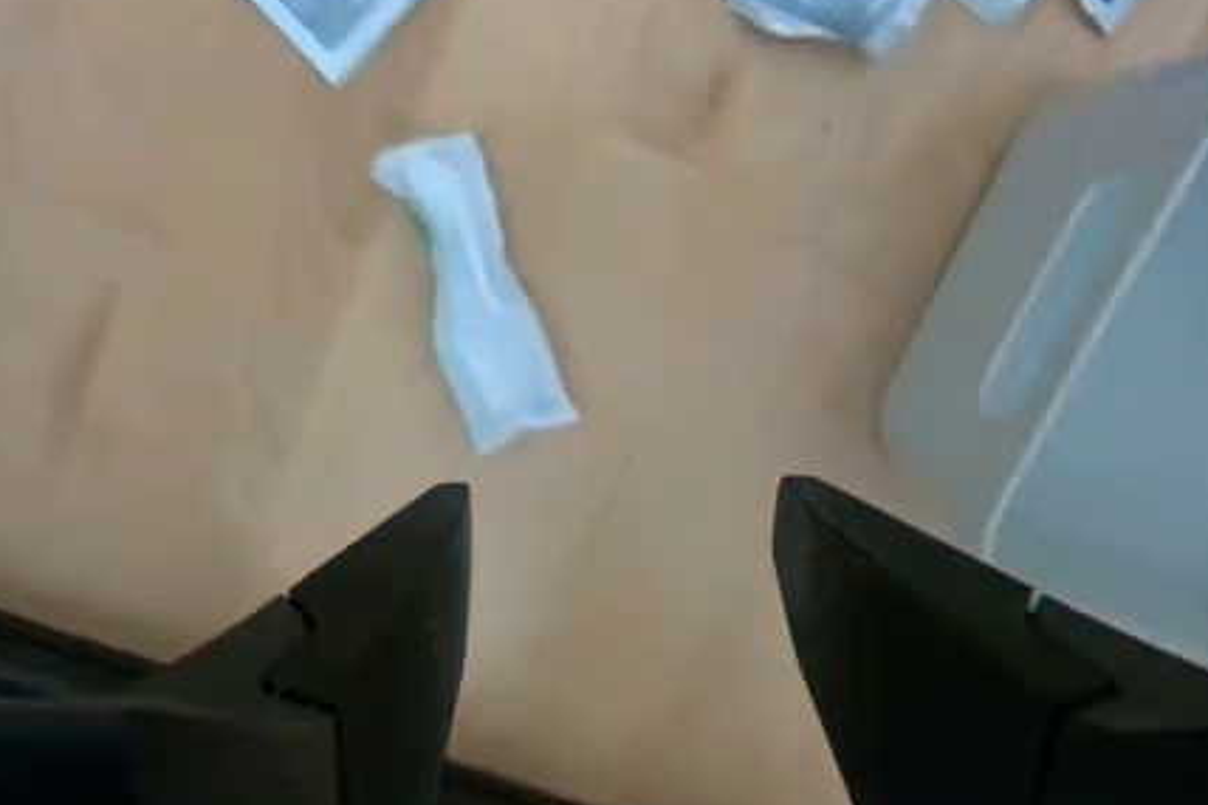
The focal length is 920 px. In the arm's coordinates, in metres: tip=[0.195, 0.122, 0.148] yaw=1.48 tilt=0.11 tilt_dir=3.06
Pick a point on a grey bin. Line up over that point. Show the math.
Grey bin: at (1206, 354)
Where the gripper would land: (569, 294)
Error right in the picture ≈ 0.188 m
Error up in the picture ≈ -0.018 m
Picture right, in the arm's axes = (cos(yaw), sin(yaw)) = (cos(1.48), sin(1.48)) = (0.091, 0.996)
Picture up, in the arm's axes = (-sin(yaw), cos(yaw)) = (-0.996, 0.091)
Move = error right · picture right + error up · picture up = 0.188 · (0.091, 0.996) + (-0.018) · (-0.996, 0.091) = (0.035, 0.186) m
Goal = tip + move = (0.195, 0.122) + (0.035, 0.186) = (0.230, 0.308) m
Length of the move = √(0.035² + 0.186²) = 0.189 m
Already lined up (within 0.02 m)? 0.189 ≥ 0.02, so no
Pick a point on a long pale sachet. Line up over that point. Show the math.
Long pale sachet: at (475, 329)
Where the gripper would land: (569, 294)
Error right in the picture ≈ -0.026 m
Error up in the picture ≈ -0.008 m
Picture right, in the arm's axes = (cos(yaw), sin(yaw)) = (cos(1.48), sin(1.48)) = (0.091, 0.996)
Picture up, in the arm's axes = (-sin(yaw), cos(yaw)) = (-0.996, 0.091)
Move = error right · picture right + error up · picture up = -0.026 · (0.091, 0.996) + (-0.008) · (-0.996, 0.091) = (0.006, -0.027) m
Goal = tip + move = (0.195, 0.122) + (0.006, -0.027) = (0.201, 0.095) m
Length of the move = √(0.006² + (-0.027)²) = 0.028 m
Already lined up (within 0.02 m)? 0.028 ≥ 0.02, so no
